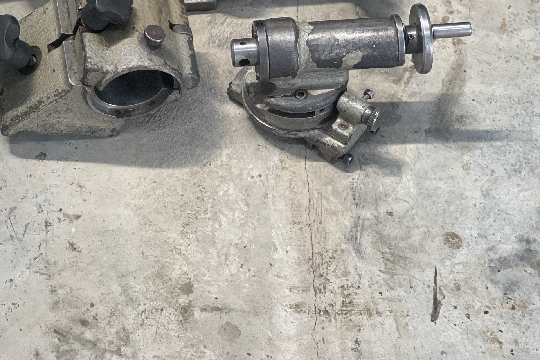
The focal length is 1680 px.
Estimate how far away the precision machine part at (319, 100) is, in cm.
120.3
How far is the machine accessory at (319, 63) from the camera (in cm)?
120.3
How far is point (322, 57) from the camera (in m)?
1.159
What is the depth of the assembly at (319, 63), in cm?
120.3
